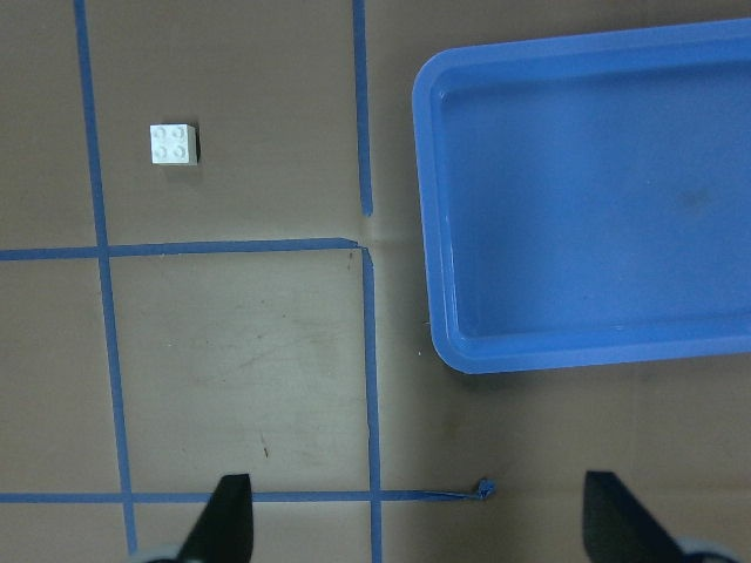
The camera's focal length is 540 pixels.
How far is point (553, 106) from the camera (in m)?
0.459
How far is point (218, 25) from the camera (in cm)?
46.9
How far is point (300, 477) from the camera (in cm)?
51.7
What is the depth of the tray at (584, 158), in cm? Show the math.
Actual size ~ 26.4 cm
Edges: (579, 35), (605, 362)
Size in the image = sqrt((605 - 579)**2 + (362 - 35)**2) = 328 px
Distance = focal length * actual size / size in the image = 540 * 26.4 / 328 = 43.5 cm
